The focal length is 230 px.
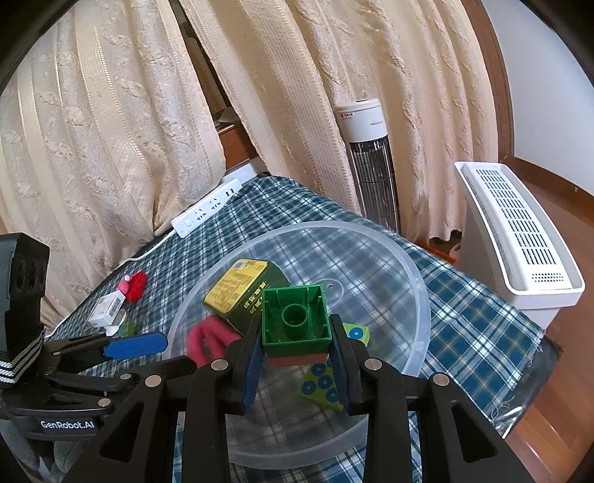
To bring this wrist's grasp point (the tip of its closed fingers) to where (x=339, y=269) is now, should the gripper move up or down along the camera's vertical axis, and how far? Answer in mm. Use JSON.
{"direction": "up", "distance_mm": 28}

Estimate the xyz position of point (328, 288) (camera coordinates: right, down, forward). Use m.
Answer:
(0.028, 0.024, 0.210)

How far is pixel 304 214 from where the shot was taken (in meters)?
0.327

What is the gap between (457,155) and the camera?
0.760 metres

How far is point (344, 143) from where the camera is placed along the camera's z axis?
0.470 meters

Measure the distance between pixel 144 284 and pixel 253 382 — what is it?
39.8cm

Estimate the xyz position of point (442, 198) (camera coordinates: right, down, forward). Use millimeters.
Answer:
(677, -297, 892)

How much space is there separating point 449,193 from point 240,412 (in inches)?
45.55

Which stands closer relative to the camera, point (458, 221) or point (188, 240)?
point (188, 240)

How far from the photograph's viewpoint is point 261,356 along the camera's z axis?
0.099 metres

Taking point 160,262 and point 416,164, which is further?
point 416,164

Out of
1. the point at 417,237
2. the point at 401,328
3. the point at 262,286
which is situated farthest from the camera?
the point at 417,237

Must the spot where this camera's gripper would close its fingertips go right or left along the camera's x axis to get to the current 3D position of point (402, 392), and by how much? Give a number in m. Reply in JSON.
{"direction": "right", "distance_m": 0.033}

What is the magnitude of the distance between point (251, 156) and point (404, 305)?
558 mm

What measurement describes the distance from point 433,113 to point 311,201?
2.416ft

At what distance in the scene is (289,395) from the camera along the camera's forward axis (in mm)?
147

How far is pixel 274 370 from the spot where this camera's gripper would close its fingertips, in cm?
6.5

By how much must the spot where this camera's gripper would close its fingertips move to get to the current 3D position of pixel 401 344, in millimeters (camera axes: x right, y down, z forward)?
(72, 22, 14)

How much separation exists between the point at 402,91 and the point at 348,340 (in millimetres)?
750

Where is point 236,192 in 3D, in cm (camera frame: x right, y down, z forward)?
(-14.1, -15.7, 49.3)

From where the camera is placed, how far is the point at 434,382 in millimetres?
63

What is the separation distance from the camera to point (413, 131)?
22.86 inches

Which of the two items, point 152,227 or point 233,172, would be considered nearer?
point 152,227

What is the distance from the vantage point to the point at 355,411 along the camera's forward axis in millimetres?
64

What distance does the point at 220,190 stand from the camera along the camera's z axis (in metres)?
0.483

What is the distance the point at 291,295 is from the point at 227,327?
0.330 ft

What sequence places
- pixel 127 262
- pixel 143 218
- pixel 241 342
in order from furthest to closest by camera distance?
pixel 127 262
pixel 143 218
pixel 241 342
